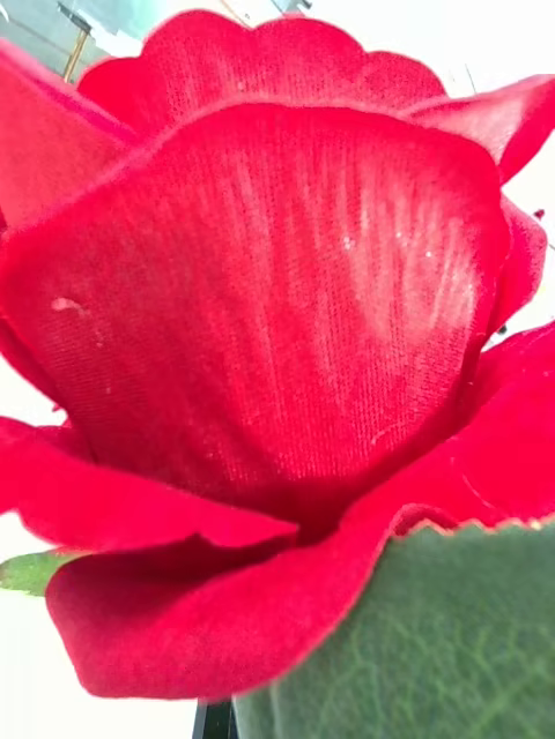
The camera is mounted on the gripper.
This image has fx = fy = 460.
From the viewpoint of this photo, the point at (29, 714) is 0.363 m away.
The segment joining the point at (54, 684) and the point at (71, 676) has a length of 0.014 m.
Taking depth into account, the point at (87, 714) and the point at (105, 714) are 0.016 m apart.
